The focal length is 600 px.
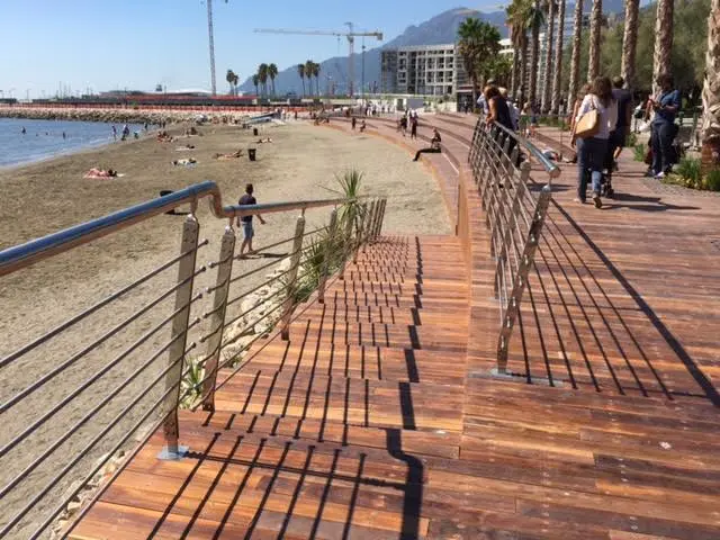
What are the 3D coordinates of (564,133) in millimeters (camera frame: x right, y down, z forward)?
(8431, -5644, 24688)

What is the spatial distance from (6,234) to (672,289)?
21.2m

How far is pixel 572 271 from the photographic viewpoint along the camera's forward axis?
5.31 meters

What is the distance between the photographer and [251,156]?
38906 millimetres

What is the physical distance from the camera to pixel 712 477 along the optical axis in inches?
101

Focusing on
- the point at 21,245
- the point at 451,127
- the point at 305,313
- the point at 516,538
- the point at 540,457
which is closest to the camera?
the point at 21,245

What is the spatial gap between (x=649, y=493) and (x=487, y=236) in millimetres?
4324

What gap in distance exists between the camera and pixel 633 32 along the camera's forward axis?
1962 cm

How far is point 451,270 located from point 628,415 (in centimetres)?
464

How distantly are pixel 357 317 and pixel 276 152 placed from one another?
40.3 meters

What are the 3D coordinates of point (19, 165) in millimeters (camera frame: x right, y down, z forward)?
(-26930, -8235, 47312)

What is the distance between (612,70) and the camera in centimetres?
4209

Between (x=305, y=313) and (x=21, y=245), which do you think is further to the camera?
(x=305, y=313)

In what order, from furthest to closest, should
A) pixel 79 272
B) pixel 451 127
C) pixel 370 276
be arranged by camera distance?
pixel 451 127 → pixel 79 272 → pixel 370 276

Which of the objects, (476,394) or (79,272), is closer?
(476,394)

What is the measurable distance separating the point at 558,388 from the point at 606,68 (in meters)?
45.9

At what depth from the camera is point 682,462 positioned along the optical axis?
2.66m

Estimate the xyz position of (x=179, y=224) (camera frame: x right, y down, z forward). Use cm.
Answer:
(-620, -156, 2052)

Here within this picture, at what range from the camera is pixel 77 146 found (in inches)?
2697

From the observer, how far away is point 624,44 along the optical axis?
65.0ft

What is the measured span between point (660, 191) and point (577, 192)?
1648mm

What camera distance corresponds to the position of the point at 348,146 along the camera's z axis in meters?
43.0

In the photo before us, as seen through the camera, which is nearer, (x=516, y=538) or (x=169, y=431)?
(x=516, y=538)
